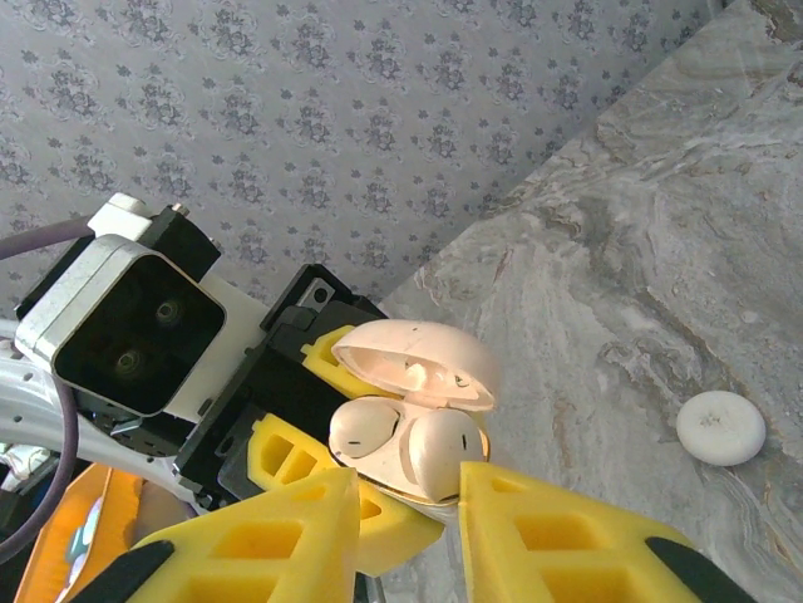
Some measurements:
Q1. What distance lies between the case @ (433, 364) and the tips of the gripper, in centimeters?
A1. 3.4cm

Q2. What is the forward (approach-axis) distance from the jaw tips to the seated earbud @ (364, 423), in centimeters?
A2. 2.9cm

Q3. How far across, left or right, is the seated earbud @ (364, 423) from the jaws, in centimeters?
A3. Left by 1.1cm

Q4. For the small white round disc @ (720, 427), what's the left/right correction for the gripper, in centimeters?
A4. Right by 20.2cm

Q5. Approach-axis distance from fingertips to the small white round disc @ (720, 427), please. (Unit: centimeters)
A5. 17.5cm

